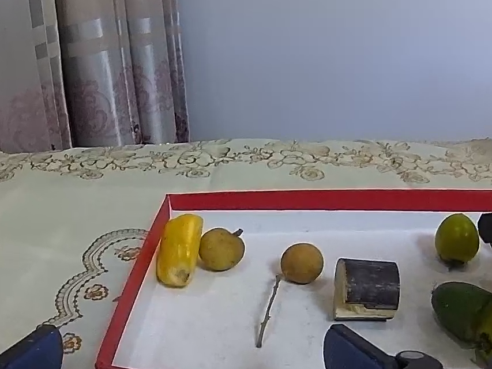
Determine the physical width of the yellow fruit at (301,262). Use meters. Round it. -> It measures about 0.03 m.
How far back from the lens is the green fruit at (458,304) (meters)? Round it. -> Depth: 0.21 m.
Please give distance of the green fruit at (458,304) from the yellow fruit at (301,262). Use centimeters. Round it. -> Just about 10 cm.
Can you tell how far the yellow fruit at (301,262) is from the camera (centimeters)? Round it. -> Approximately 27 cm.
